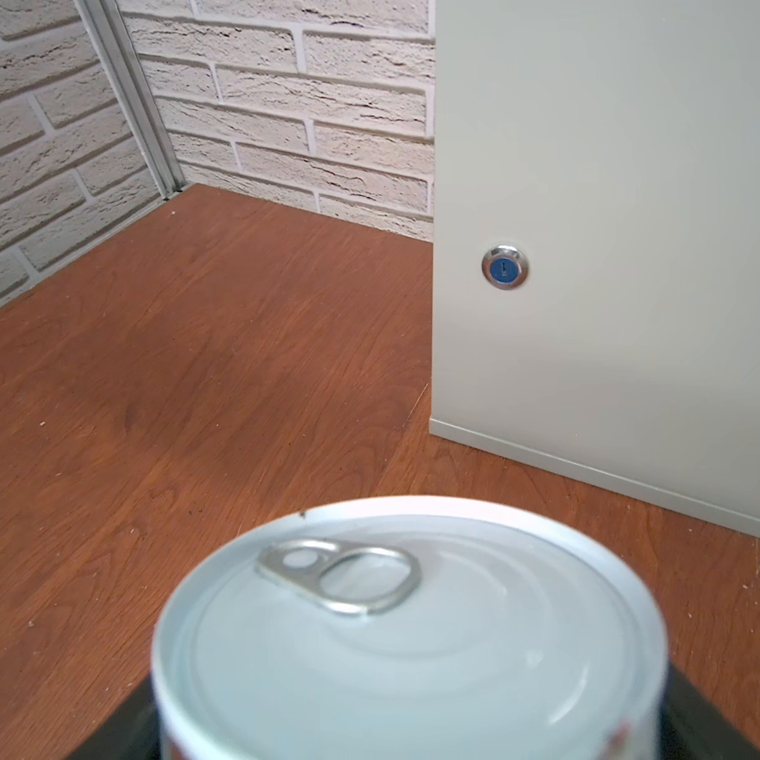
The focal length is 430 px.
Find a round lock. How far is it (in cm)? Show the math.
Position in the image: (506, 267)
Opposite edges: (488, 250), (521, 283)
Span in pixels = sqrt((521 - 488)**2 + (283 - 250)**2) = 47 px
Real span ~ 2.5 cm
Distance from the camera = focal length * real span / span in pixels = 430 * 2.5 / 47 = 22.9 cm
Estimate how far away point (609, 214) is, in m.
0.20
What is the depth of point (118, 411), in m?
0.40
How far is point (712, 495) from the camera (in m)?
0.30
